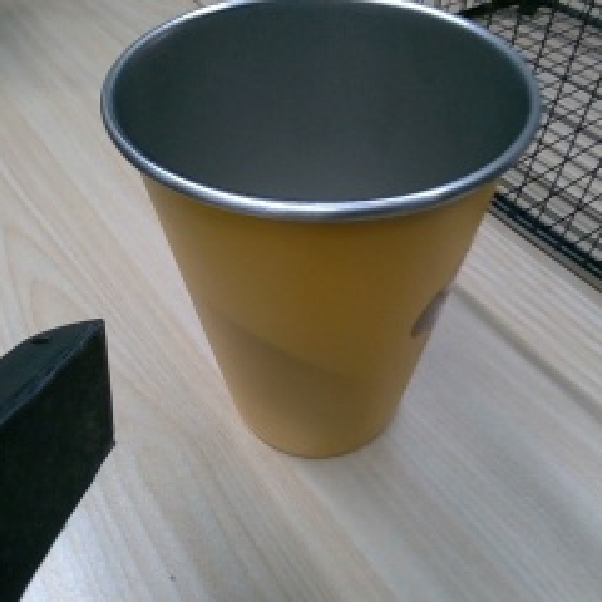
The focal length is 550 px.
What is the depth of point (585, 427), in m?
0.184
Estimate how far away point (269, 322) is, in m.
0.114
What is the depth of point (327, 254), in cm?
9.4
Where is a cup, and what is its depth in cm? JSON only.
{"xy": [319, 227], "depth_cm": 8.8}
